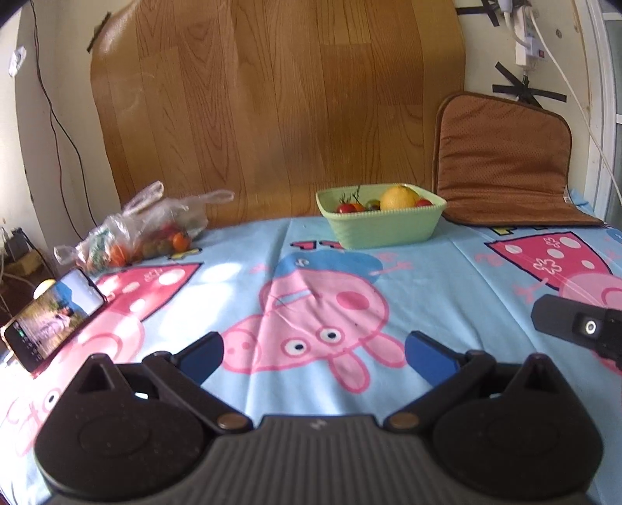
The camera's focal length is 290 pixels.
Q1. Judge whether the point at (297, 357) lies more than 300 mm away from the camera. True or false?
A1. False.

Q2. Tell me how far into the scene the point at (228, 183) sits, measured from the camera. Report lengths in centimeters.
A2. Roughly 55.0 cm from the viewpoint.

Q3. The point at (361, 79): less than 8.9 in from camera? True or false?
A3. False.

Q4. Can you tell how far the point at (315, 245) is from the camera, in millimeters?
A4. It's 407 mm away.

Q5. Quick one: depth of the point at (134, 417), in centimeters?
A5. The camera is 5.2 cm from the point at (134, 417).

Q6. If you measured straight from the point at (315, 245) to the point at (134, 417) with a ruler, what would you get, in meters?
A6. Around 0.363 m.

